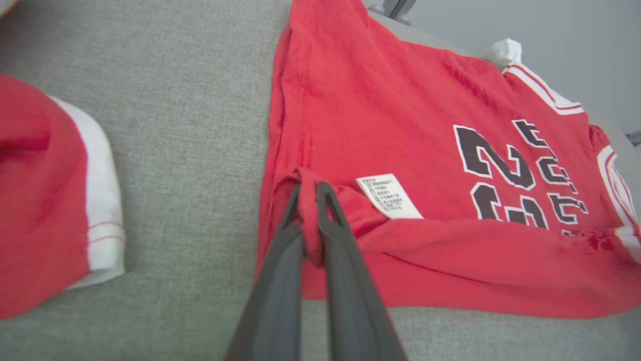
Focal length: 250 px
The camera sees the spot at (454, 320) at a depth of 134mm.
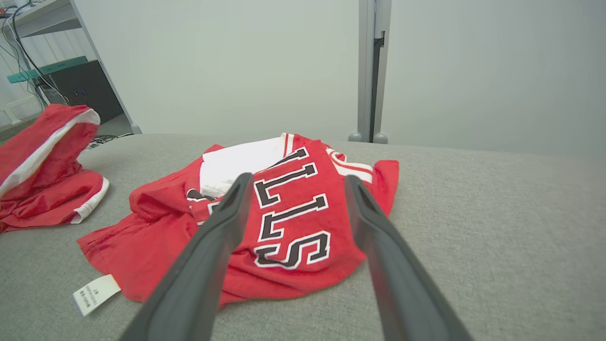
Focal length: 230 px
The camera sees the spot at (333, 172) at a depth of 207mm.
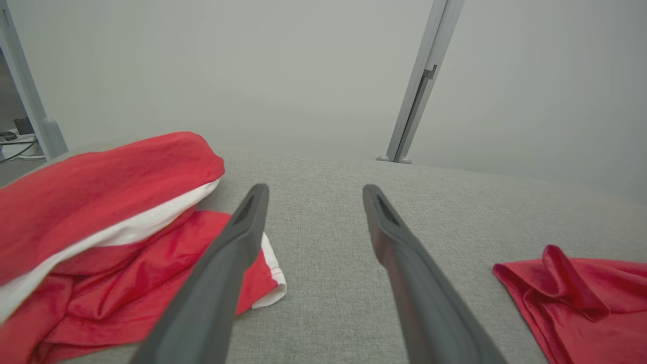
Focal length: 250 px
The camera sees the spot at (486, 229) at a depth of 286mm.
